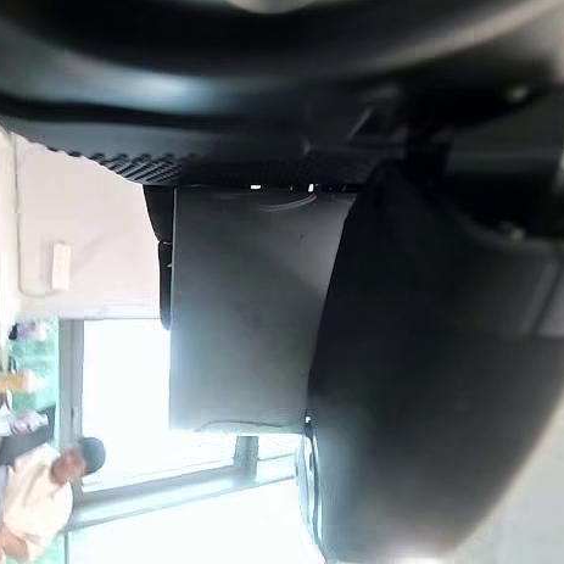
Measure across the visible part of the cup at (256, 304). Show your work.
Actual size: about 5.9 cm
Endpoints: (250, 432), (263, 190)
Size in the image = sqrt((263 - 250)^2 + (432 - 190)^2) = 242 px
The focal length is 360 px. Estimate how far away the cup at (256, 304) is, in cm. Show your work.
Depth = focal length * actual size / size in the image = 360 * 5.9 / 242 = 8.8 cm
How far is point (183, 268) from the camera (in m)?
0.09
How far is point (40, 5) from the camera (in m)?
0.04
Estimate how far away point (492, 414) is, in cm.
4.8
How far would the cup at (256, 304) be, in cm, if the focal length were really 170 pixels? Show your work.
Depth = focal length * actual size / size in the image = 170 * 5.9 / 242 = 4.1 cm
